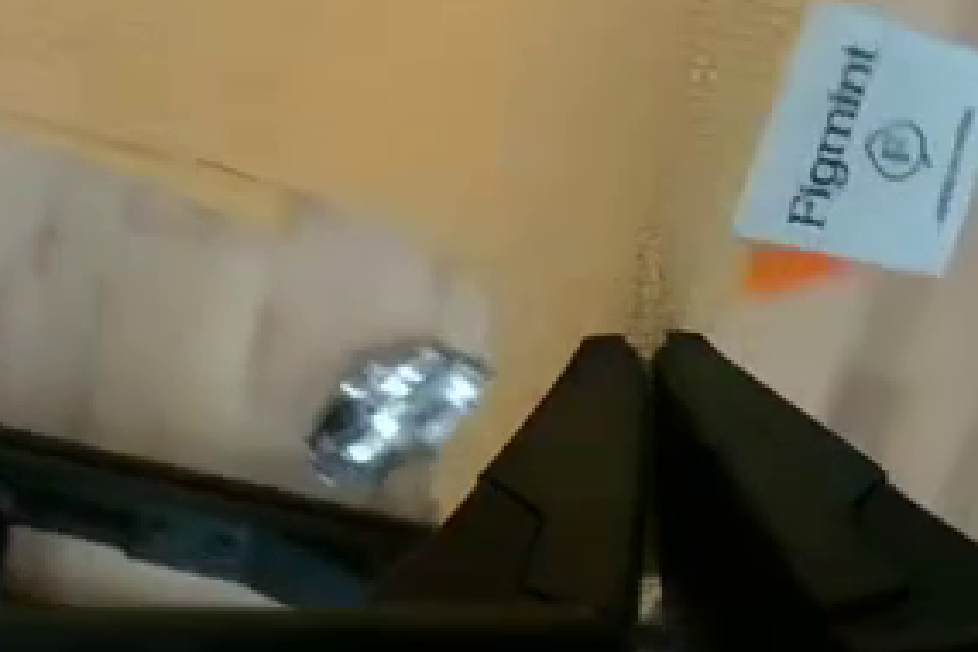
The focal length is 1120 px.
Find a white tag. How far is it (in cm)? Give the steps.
Pixel: (859, 187)
Edge pixels: (837, 256), (910, 30)
Size in pixels = sqrt((910 - 837)^2 + (256 - 30)^2) = 237 px
Real size: about 7.0 cm
Depth = focal length * real size / size in pixels = 1120 * 7.0 / 237 = 33.1 cm
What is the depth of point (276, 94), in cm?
32.4
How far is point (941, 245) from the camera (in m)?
0.339
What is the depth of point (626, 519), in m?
0.068
